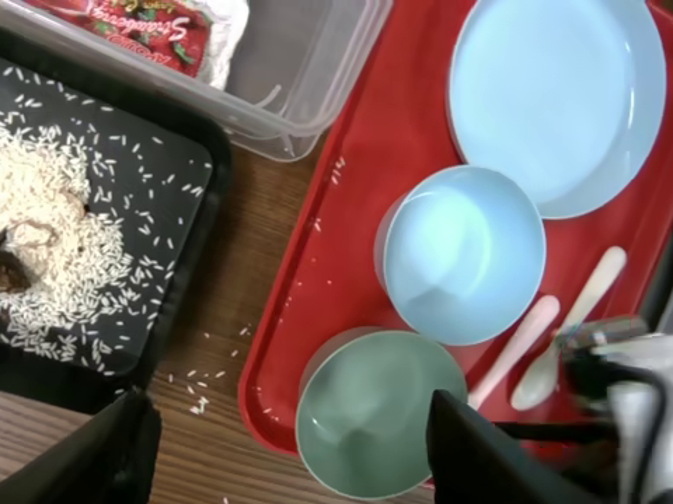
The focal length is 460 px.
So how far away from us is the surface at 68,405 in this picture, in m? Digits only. 0.269
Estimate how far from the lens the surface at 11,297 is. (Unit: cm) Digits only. 26.4
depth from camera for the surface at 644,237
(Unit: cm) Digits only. 40.8
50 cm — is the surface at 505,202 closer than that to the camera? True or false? True
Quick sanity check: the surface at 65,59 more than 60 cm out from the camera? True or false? False
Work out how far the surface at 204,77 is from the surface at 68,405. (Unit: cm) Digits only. 22.2
